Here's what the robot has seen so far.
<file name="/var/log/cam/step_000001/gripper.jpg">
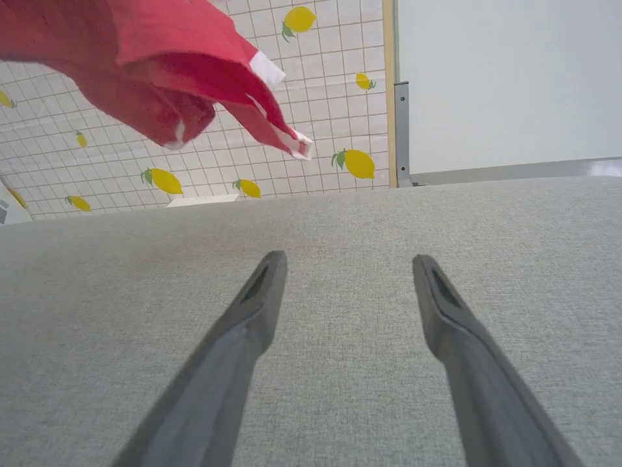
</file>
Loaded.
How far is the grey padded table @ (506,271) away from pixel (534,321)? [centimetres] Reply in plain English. Measured point to point, the grey padded table @ (506,271) and pixel (534,321) are 5 centimeters apart.
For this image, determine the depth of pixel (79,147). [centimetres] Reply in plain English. The camera sees pixel (79,147) at a depth of 97 centimeters.
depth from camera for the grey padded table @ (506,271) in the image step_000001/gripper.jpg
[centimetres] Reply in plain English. By my estimate, the grey padded table @ (506,271) in the image step_000001/gripper.jpg is 23 centimeters from the camera.
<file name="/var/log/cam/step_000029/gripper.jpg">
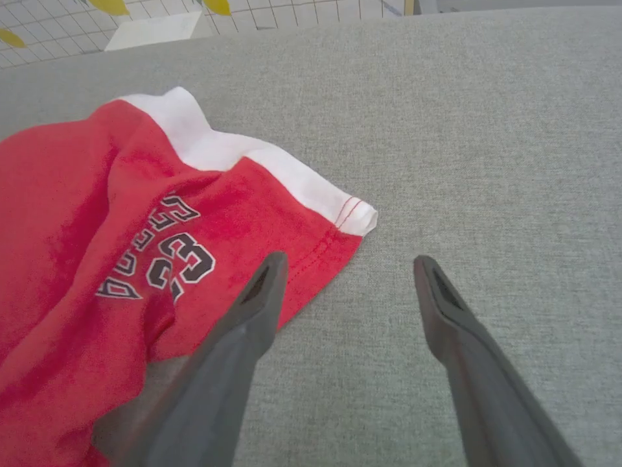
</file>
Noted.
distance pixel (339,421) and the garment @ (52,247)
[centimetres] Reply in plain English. The direct distance between pixel (339,421) and the garment @ (52,247) works out to 15 centimeters.
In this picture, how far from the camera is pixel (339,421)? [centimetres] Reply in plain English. From the viewpoint of this photo, pixel (339,421) is 13 centimeters away.
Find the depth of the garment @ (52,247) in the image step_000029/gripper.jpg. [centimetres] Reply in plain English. The garment @ (52,247) in the image step_000029/gripper.jpg lies at roughly 15 centimeters from the camera.
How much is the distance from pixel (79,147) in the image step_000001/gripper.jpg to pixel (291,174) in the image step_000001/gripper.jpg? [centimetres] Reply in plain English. The distance of pixel (79,147) in the image step_000001/gripper.jpg from pixel (291,174) in the image step_000001/gripper.jpg is about 62 centimeters.
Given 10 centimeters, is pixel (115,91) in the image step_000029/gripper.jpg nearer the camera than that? no
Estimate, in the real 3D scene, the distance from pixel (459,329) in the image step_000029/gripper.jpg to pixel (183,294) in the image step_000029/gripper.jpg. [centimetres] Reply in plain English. Pixel (459,329) in the image step_000029/gripper.jpg and pixel (183,294) in the image step_000029/gripper.jpg are 12 centimeters apart.
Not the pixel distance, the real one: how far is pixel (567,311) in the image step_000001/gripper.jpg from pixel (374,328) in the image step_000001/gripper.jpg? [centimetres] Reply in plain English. A string stretched from pixel (567,311) in the image step_000001/gripper.jpg to pixel (374,328) in the image step_000001/gripper.jpg would measure 12 centimeters.
